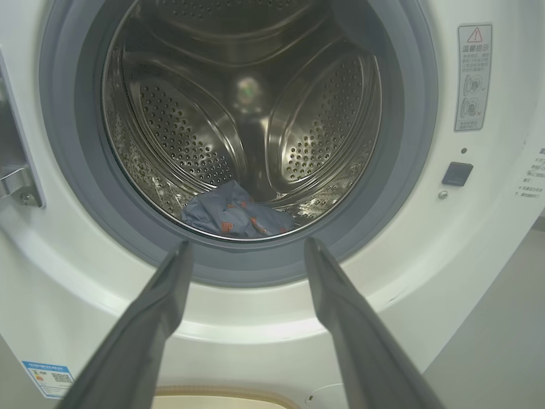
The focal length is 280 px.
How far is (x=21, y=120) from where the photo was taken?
0.21 m

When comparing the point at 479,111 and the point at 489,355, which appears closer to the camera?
the point at 479,111

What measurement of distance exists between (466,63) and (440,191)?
11.4cm

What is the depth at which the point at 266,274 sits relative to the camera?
316mm

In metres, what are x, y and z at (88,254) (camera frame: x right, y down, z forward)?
(-0.194, 0.053, 0.282)

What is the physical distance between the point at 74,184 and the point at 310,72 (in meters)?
0.43

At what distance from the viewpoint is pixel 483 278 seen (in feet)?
1.04

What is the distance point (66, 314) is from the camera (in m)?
0.30

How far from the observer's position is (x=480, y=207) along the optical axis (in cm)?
27.5

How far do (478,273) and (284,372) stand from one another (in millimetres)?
271

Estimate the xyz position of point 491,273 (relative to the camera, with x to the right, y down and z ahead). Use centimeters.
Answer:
(24.0, 7.6, 31.4)

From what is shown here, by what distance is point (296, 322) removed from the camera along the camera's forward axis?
35.1 cm

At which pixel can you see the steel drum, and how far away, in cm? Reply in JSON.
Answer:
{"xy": [245, 113], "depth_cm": 54.3}

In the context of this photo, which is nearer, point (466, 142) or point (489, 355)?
point (466, 142)

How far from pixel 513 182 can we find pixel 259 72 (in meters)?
0.41

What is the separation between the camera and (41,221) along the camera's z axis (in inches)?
10.14

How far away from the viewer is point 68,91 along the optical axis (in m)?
0.20

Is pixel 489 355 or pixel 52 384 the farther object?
pixel 489 355
